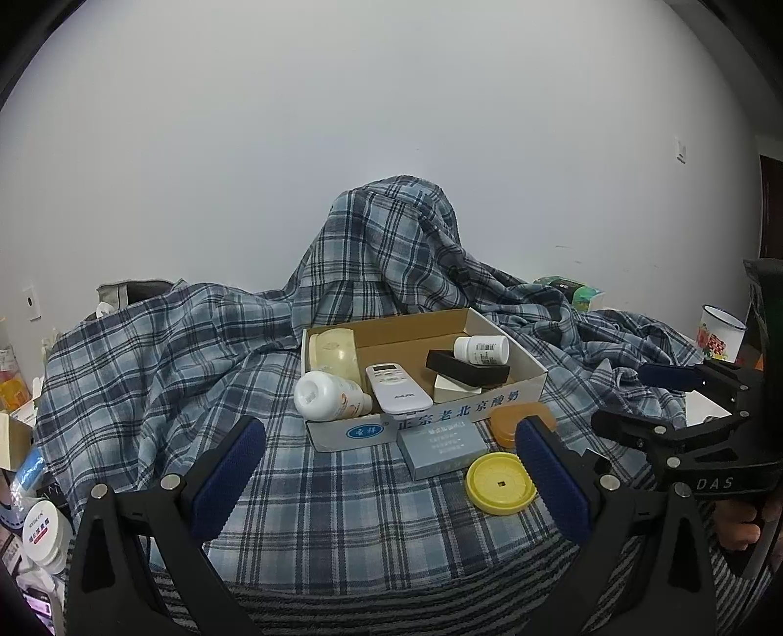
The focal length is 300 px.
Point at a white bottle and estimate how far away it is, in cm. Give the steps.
Pixel: (324, 396)
Edges: (332, 374), (332, 420)
Apparent size = 420 - 374 = 46 px
Physical size ≈ 3.6 cm
Depth = focal length * physical size / apparent size = 300 * 3.6 / 46 = 23.5 cm
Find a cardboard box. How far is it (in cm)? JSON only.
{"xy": [403, 341], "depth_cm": 42.5}
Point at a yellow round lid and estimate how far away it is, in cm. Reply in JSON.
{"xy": [498, 484], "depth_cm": 20.3}
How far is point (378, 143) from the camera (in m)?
0.45
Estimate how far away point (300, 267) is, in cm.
43.9
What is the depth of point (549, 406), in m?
0.29
